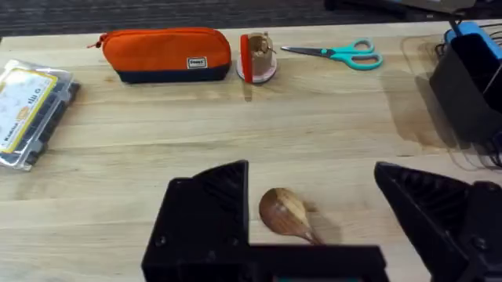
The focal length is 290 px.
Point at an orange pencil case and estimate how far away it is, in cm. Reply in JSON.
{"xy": [166, 53], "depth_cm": 51.7}
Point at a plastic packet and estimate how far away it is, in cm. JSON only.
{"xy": [27, 110], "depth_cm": 50.2}
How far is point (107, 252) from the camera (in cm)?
44.9
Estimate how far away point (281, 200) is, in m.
0.473
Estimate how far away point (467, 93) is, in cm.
44.0
